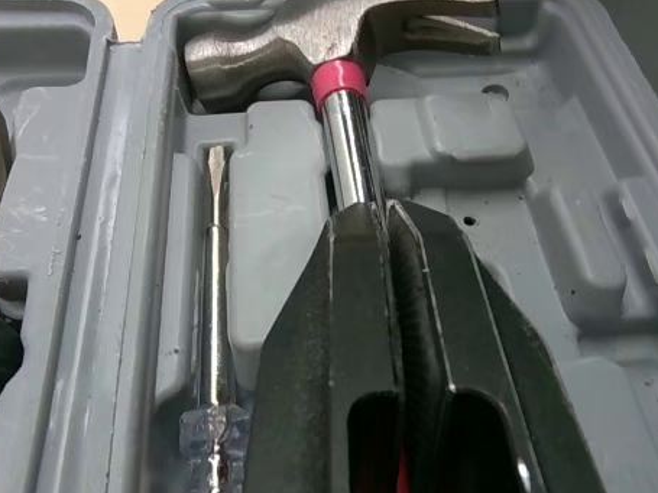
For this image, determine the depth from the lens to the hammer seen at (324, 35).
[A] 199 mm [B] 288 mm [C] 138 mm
[C] 138 mm
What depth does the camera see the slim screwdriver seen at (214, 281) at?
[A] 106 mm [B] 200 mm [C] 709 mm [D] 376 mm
[A] 106 mm
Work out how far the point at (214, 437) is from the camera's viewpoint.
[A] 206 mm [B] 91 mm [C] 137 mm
[B] 91 mm
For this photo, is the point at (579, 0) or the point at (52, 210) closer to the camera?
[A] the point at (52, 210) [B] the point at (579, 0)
[A] the point at (52, 210)
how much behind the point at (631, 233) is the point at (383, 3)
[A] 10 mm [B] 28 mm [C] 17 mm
[B] 28 mm
